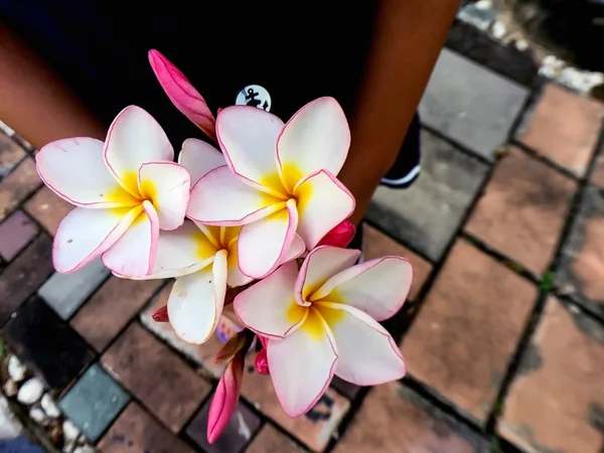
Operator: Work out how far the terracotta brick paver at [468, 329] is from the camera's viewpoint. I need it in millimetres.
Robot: The estimated depth of the terracotta brick paver at [468, 329] from the camera is 934 mm.
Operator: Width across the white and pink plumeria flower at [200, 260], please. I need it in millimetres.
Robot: The real-world width of the white and pink plumeria flower at [200, 260] is close to 82 mm.
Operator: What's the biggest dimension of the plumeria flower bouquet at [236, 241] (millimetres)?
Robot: A ruler laid along the plumeria flower bouquet at [236, 241] would read about 178 mm.
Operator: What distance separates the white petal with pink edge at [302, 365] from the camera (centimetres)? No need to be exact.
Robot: Seen from the camera, the white petal with pink edge at [302, 365] lies at a depth of 37 cm.
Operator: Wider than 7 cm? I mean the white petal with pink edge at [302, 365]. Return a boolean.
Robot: False
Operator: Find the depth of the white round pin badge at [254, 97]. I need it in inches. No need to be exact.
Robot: Relative to the camera, the white round pin badge at [254, 97] sits at a depth of 21 in.
